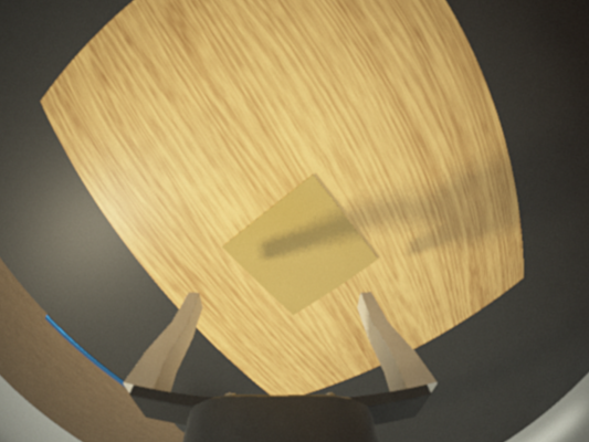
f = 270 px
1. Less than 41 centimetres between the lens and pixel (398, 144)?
yes
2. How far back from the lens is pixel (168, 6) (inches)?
5 inches
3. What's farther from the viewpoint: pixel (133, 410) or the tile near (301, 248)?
pixel (133, 410)
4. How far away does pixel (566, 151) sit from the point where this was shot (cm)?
17 centimetres
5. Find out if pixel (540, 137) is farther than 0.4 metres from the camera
no
